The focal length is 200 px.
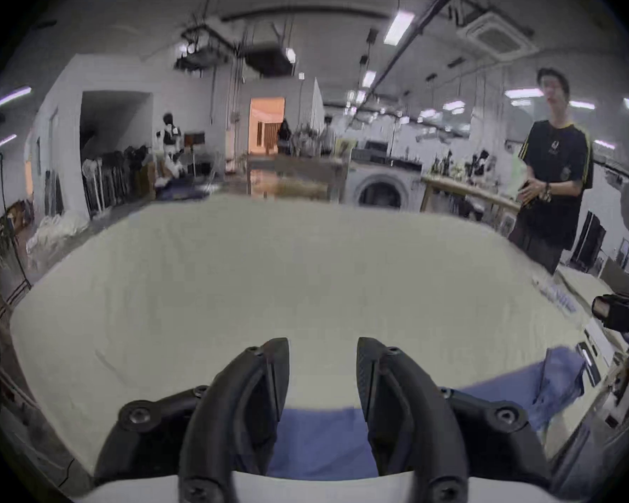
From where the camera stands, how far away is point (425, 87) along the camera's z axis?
5168 mm

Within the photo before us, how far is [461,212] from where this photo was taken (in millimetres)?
3447

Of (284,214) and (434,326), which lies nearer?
(434,326)

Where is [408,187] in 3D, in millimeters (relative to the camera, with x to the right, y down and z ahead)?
(731, -500, 1413)

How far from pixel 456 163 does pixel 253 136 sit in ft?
21.798

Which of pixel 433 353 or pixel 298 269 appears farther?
pixel 298 269

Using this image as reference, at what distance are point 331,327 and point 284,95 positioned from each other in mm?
6723

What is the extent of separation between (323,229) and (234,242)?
302 mm

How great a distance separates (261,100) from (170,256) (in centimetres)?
671.8

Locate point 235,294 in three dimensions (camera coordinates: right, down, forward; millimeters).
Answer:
(-155, 84, 371)

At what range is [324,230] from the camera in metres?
0.684

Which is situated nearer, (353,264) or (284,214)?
(353,264)

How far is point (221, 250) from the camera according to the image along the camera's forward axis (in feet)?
1.646

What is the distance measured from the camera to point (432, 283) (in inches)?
18.02

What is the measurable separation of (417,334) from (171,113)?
166.72 inches

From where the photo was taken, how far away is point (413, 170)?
1339mm

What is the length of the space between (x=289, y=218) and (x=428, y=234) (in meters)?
0.573

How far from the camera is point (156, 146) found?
244.9 centimetres

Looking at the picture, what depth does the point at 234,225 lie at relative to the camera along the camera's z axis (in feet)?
2.143

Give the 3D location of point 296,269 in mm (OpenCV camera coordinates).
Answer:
(-43, 42, 471)

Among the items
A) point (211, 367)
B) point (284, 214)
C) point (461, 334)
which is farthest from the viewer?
point (284, 214)

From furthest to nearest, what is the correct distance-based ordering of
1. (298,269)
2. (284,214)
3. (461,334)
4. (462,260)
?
(284,214) → (462,260) → (298,269) → (461,334)

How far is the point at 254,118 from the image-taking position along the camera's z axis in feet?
17.600
